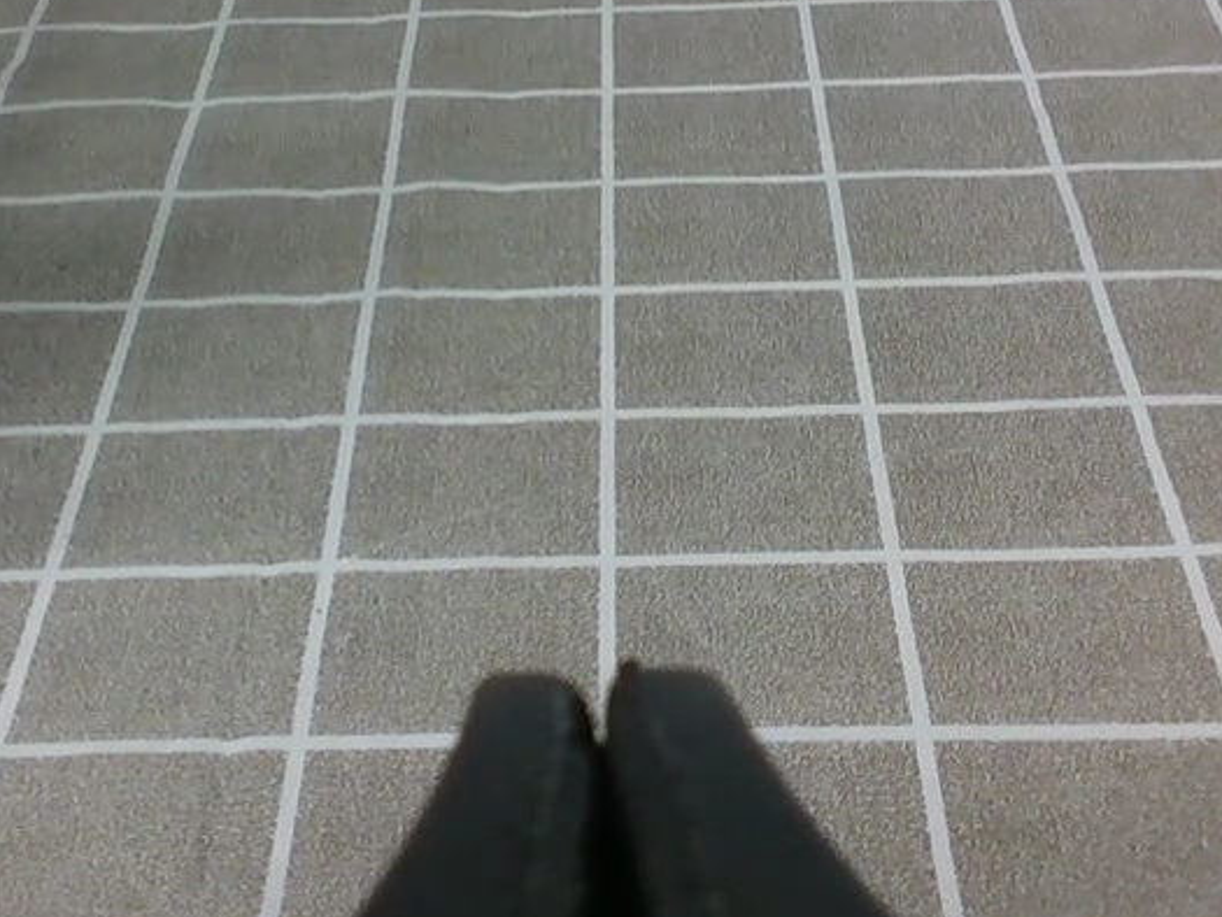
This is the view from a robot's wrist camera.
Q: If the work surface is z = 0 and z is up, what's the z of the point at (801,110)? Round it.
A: 0 cm
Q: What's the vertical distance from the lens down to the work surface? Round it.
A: 24 cm
